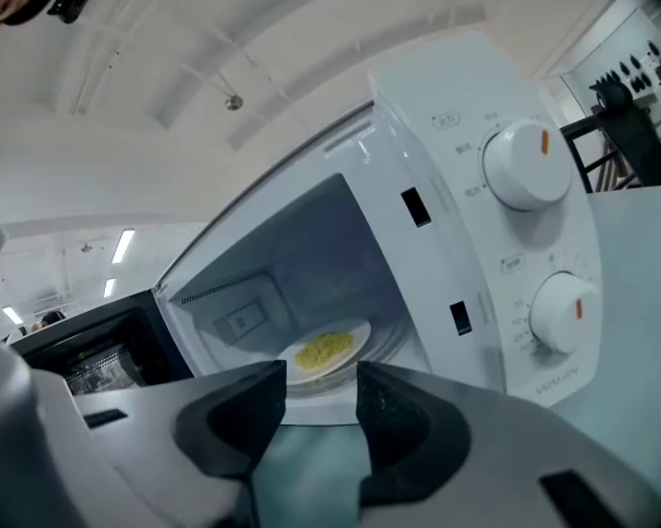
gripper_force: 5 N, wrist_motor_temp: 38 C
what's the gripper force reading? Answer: 5 N
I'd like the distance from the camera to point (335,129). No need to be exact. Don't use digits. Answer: eleven centimetres
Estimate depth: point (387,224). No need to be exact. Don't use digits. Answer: twelve centimetres
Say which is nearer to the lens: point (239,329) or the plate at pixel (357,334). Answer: the plate at pixel (357,334)
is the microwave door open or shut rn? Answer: The microwave door is open.
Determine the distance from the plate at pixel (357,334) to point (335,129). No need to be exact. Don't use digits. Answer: twenty-four centimetres
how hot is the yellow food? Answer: I can't tell its temperature from a photo.
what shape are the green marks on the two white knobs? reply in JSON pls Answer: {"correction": "the marks on the white knobs are orange, not green", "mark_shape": "short bar"}
